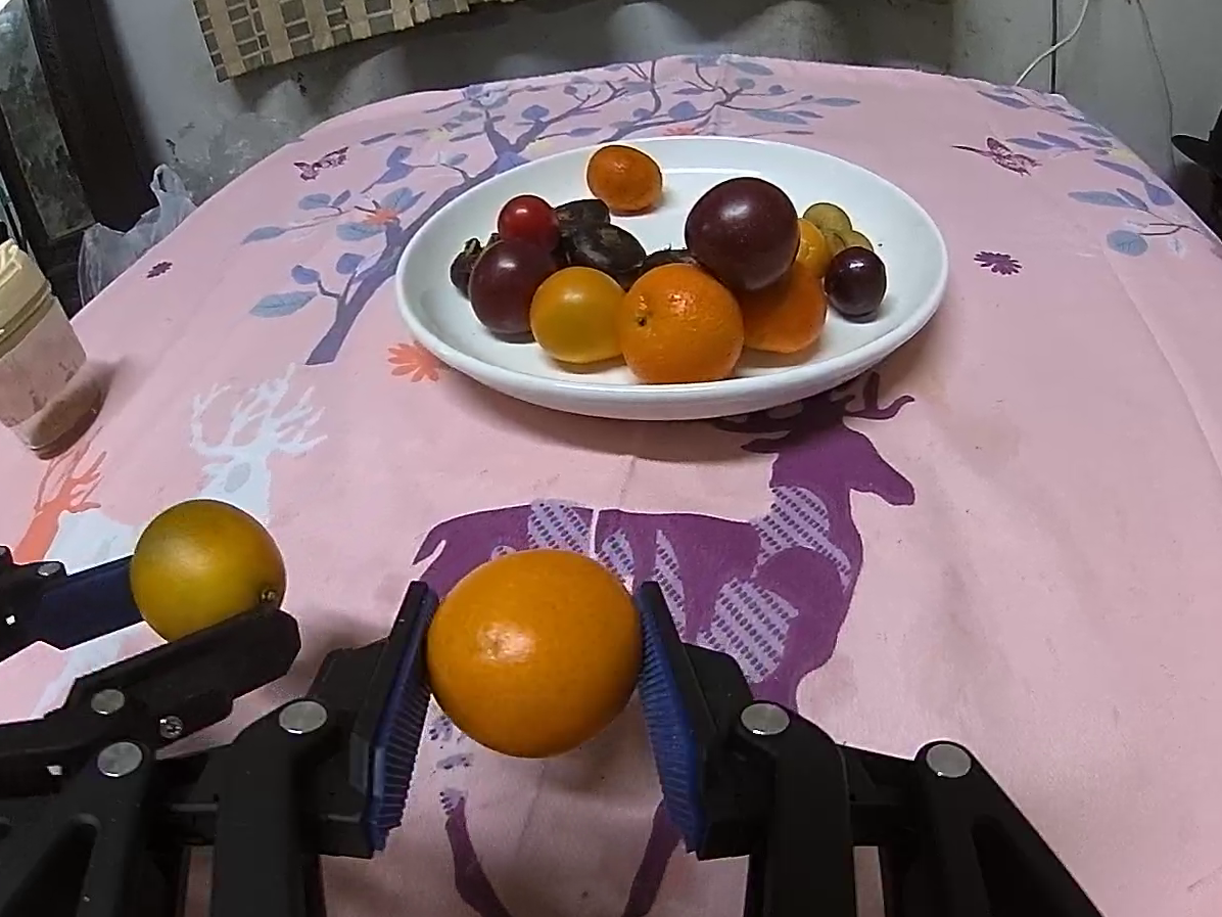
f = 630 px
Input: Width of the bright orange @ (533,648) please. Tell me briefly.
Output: Roughly 1.4 inches.
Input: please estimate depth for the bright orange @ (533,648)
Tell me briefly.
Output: It's about 3.7 inches away.
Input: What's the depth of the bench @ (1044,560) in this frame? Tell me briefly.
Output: About 5.7 inches from the camera.
